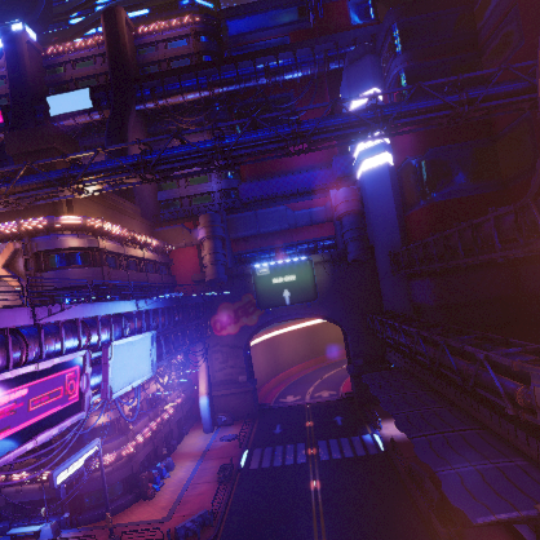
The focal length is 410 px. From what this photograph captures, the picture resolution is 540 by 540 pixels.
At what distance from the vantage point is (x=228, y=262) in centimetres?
4976

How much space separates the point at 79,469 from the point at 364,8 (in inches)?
2501

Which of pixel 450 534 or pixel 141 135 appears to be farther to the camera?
pixel 141 135

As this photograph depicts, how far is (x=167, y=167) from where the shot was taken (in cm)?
2627

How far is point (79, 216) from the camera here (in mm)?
32070

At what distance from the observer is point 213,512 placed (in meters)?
27.8

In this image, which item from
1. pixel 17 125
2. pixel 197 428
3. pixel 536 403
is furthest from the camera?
pixel 17 125

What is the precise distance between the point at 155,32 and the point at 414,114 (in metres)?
53.9

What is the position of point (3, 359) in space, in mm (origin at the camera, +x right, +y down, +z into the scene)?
(-9722, 3280, 14620)

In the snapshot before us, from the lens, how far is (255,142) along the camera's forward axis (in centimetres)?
2605

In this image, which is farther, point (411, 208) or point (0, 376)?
point (411, 208)

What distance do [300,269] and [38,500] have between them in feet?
112

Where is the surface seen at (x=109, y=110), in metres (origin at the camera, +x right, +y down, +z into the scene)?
(-22.88, -22.52, 58.68)

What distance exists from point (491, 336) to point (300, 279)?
29.0m

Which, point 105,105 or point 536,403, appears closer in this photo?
point 536,403

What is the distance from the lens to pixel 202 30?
209 ft

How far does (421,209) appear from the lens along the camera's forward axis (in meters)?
41.9

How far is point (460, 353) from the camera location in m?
24.1

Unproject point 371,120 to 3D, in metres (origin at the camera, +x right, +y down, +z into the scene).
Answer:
(6.12, -9.03, 25.69)

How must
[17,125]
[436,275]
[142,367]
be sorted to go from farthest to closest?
[17,125]
[436,275]
[142,367]

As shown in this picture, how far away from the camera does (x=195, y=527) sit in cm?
2656

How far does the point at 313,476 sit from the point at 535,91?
30620 mm

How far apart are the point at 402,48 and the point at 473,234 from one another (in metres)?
26.1
